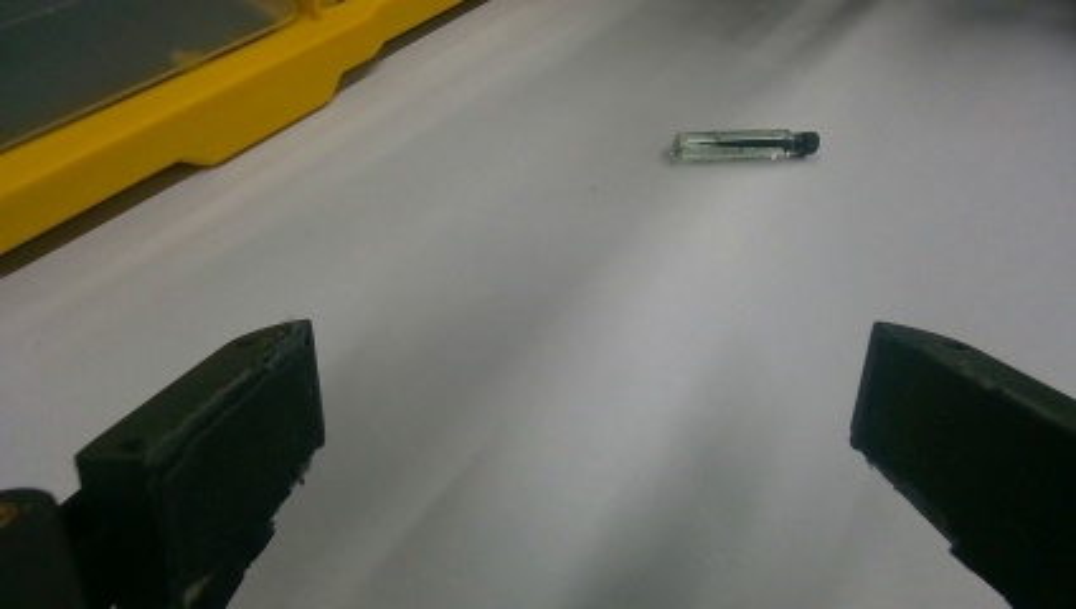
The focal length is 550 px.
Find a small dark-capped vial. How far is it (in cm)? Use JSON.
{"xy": [749, 145], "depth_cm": 19.4}
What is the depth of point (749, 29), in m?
0.253
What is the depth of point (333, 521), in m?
0.124
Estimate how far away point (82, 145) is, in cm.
15.2
